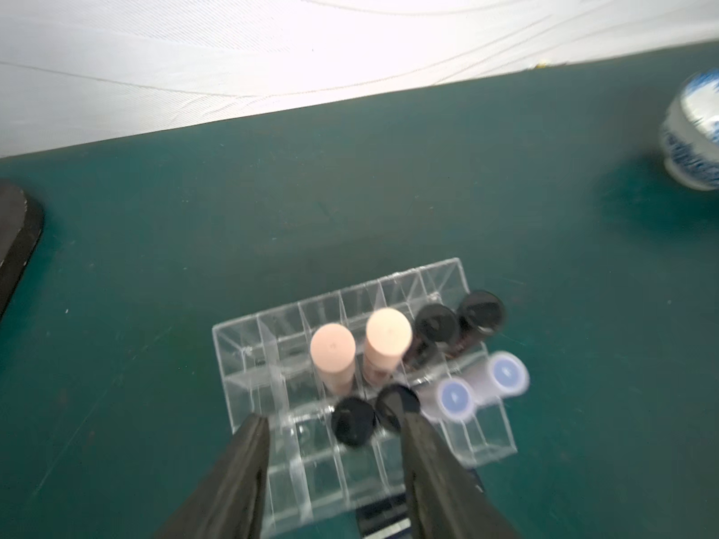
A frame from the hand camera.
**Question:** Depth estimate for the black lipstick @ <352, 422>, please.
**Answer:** It's about 140mm away.

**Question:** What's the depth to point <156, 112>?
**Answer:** Estimated at 312mm.

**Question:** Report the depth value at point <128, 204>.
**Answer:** Maybe 278mm.

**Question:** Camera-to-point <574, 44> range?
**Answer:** I'd estimate 372mm.

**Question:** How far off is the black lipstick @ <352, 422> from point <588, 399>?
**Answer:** Estimated: 181mm.

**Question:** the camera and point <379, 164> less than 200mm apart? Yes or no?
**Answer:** no

